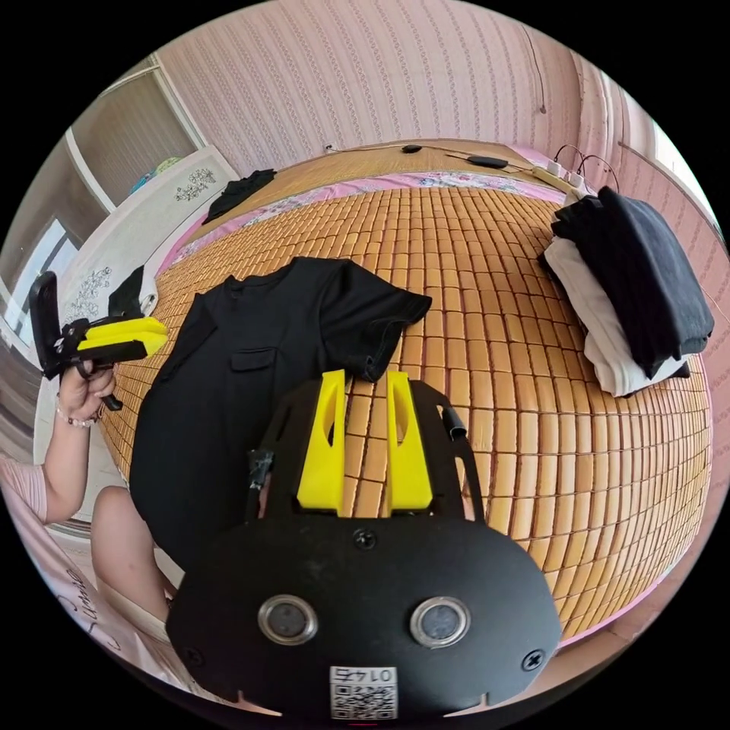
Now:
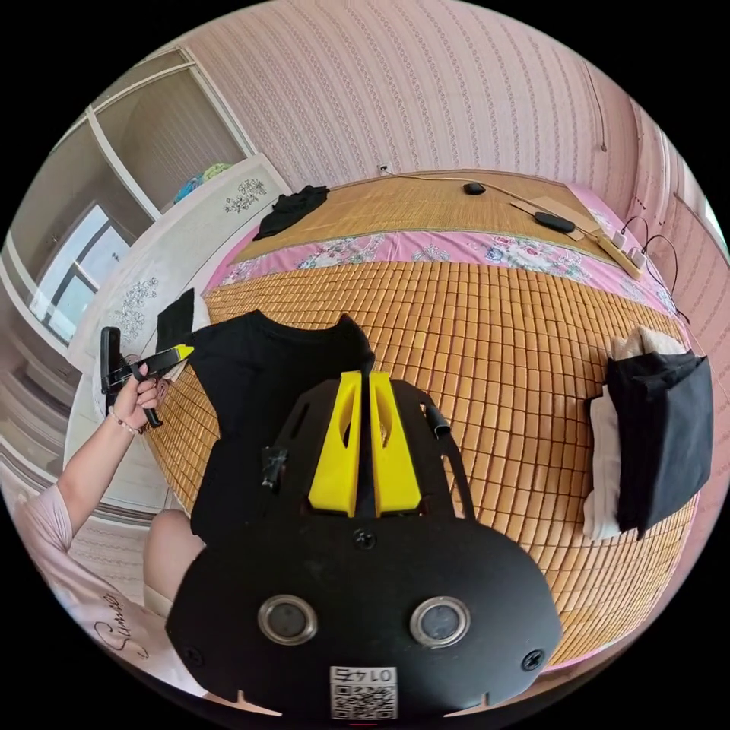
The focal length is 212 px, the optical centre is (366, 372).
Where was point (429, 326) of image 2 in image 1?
[361, 229]
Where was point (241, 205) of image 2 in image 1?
[191, 194]
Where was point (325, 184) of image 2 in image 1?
[273, 167]
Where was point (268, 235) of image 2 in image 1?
[217, 216]
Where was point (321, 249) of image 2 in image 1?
[264, 210]
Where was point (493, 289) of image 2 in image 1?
[424, 199]
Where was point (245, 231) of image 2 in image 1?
[194, 218]
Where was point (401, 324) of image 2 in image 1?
[333, 233]
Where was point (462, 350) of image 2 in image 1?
[395, 238]
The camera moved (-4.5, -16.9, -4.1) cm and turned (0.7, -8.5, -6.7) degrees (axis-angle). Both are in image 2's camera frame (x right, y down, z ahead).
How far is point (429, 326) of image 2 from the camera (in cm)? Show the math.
Match in image 1: (361, 229)
Lens distortion: too large to triangulate
Estimated depth ≈ 38.2 cm
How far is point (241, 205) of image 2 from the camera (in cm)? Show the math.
Match in image 1: (191, 194)
Lens distortion: too large to triangulate
Estimated depth ≈ 96.6 cm
